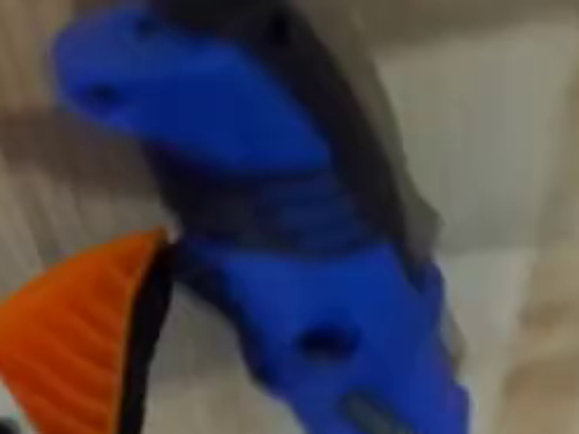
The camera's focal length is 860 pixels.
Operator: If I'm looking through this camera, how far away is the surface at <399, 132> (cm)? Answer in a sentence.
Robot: The distance between the lens and the surface at <399, 132> is 21.5 cm.
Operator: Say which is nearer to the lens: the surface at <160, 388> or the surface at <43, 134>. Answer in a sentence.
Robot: Measured from the camera, the closer of the surface at <160, 388> and the surface at <43, 134> is the surface at <43, 134>.
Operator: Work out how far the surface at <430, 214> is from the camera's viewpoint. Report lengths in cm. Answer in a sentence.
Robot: In camera coordinates, the surface at <430, 214> has a depth of 23.8 cm.
